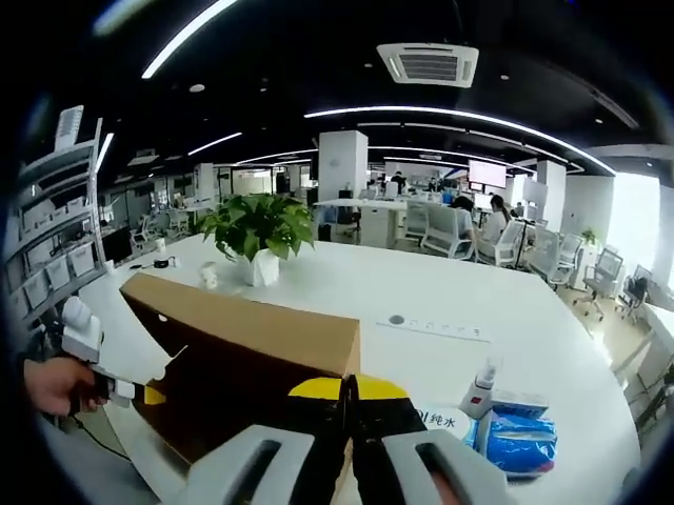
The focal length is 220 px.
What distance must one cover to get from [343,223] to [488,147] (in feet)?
15.371

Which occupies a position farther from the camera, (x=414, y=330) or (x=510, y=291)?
(x=510, y=291)

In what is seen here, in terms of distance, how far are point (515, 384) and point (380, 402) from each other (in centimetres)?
42.4

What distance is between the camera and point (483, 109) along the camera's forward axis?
2596 millimetres

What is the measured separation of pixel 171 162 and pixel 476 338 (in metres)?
6.961

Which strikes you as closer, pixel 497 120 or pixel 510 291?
pixel 510 291

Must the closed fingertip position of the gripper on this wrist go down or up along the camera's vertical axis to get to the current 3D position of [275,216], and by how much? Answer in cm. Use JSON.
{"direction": "up", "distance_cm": 21.9}

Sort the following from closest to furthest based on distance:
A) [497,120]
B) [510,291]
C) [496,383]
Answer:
[496,383], [510,291], [497,120]

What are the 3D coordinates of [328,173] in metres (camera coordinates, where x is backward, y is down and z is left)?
(-5.135, -2.443, 0.496)

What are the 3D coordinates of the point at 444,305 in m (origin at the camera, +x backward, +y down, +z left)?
(-0.596, 0.099, -0.279)

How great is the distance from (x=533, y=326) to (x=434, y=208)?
2.126m

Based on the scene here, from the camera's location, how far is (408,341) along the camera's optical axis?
46.0cm

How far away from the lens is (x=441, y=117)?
12.187 feet

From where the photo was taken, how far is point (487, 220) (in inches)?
87.92

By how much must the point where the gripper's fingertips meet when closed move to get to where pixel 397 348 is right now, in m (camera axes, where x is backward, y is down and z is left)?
(-0.312, 0.107, -0.092)

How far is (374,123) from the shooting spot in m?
4.461

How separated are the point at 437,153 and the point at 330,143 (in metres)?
2.888

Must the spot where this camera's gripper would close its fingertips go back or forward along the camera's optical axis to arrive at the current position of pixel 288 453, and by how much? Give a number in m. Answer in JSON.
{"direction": "back", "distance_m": 0.082}

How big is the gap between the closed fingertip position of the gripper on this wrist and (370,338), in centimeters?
35.7

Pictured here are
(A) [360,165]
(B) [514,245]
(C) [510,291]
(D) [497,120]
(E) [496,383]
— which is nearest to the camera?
(E) [496,383]

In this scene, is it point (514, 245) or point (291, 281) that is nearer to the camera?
point (291, 281)

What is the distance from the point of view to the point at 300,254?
3.306ft

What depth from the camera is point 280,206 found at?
2.081ft

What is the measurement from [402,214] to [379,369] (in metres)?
3.306

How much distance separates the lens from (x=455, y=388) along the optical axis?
0.326 metres

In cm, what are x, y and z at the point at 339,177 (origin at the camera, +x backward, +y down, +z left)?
(-507.9, -229.2, 20.5)

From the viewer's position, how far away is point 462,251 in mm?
2269
